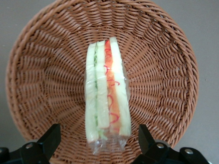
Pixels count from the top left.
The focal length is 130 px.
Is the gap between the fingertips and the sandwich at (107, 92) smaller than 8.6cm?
Yes.

